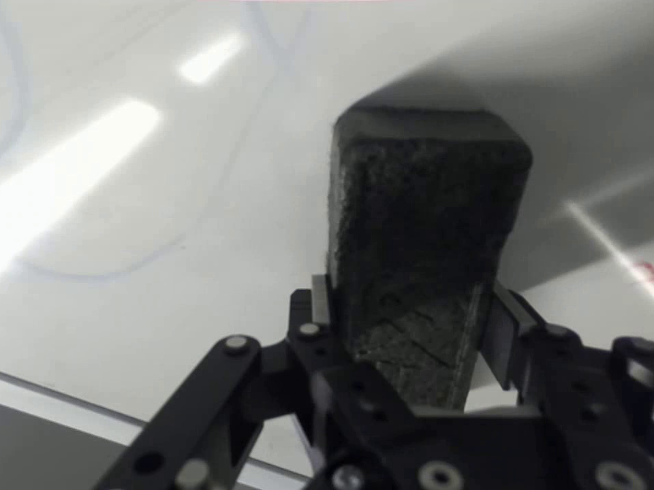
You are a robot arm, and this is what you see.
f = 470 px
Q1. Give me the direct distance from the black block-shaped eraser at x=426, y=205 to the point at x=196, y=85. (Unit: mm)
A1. ~81 millimeters

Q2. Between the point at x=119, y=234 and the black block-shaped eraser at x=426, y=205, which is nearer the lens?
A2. The black block-shaped eraser at x=426, y=205

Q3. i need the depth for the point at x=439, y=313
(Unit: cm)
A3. ~14.4 centimeters

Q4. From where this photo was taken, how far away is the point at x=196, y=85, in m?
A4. ~0.146 meters

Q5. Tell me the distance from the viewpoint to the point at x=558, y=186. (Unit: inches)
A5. ~6.3 inches

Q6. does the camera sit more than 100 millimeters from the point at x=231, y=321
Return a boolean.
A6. True

